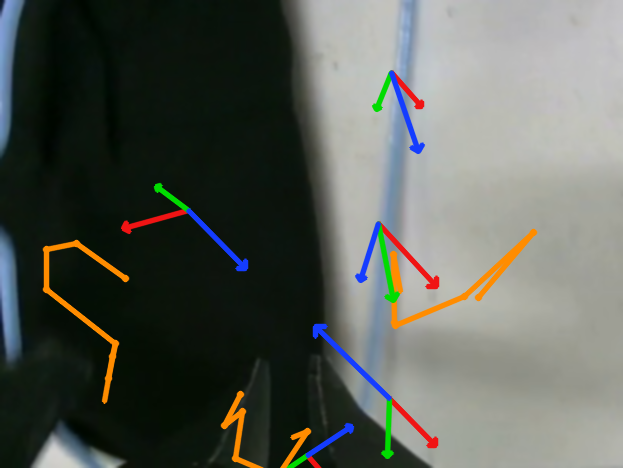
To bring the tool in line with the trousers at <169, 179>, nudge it left.
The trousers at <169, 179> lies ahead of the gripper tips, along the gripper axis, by 10.2 centimetres.
